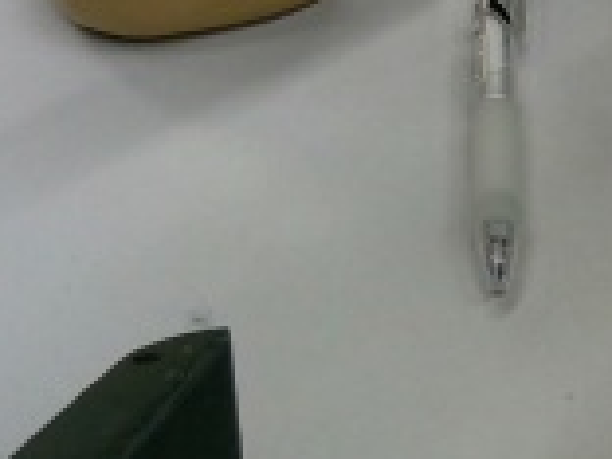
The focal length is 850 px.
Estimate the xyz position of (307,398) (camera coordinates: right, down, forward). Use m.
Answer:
(0.001, 0.031, 0.160)

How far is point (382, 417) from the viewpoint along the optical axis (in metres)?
0.156

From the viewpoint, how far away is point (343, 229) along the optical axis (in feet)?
0.623

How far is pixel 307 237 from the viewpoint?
0.188 meters

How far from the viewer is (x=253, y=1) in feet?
0.763

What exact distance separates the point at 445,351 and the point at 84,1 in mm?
126

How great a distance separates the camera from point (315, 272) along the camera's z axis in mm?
182

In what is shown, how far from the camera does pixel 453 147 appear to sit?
20.8 centimetres

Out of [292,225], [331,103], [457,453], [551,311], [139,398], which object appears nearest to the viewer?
[139,398]

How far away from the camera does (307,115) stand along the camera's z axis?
0.712 feet

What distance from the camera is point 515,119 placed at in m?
0.212

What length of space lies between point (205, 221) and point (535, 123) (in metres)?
0.085

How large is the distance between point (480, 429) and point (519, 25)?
0.430 feet

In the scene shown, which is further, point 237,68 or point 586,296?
point 237,68

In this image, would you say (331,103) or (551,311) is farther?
(331,103)

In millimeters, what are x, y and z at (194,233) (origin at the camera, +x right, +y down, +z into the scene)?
(-22, 1, 191)

